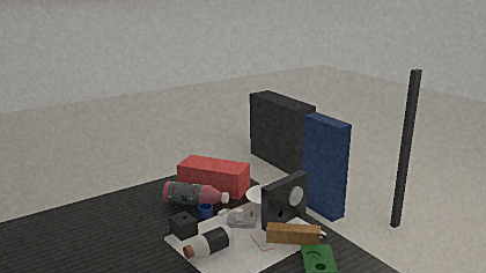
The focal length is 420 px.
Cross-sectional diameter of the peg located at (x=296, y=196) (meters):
0.053 m
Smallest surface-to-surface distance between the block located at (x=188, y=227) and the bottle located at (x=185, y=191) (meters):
0.082 m
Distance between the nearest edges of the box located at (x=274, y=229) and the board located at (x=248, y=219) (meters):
0.045 m
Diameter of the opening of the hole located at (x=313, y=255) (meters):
0.036 m
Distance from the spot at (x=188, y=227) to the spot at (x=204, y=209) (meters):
0.096 m
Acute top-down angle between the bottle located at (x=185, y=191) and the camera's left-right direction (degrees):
15°
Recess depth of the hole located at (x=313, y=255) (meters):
0.005 m
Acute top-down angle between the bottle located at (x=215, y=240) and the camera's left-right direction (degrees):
36°
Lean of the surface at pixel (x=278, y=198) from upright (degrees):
0°
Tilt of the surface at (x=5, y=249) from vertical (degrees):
90°
